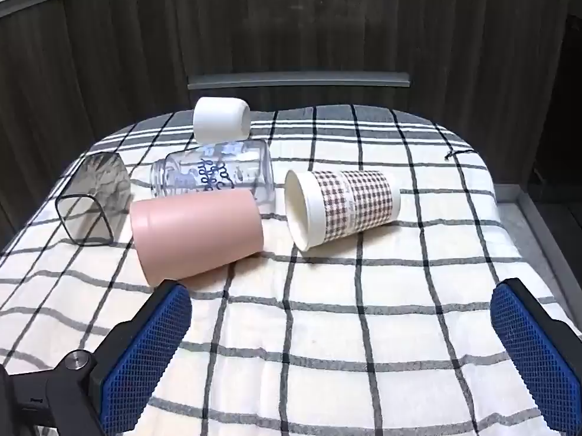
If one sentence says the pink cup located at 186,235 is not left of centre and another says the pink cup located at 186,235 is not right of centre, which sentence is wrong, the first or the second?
the first
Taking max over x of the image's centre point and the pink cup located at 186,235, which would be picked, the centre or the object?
the centre
